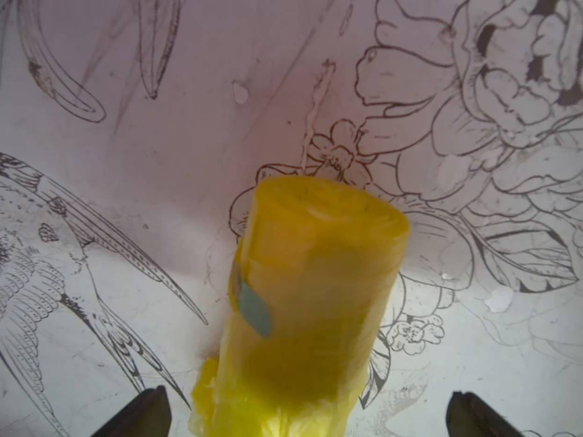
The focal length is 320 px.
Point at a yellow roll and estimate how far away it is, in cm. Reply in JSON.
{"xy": [324, 243], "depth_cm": 7.6}
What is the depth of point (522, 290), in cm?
13.1
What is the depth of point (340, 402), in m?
0.09
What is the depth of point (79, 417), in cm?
15.9
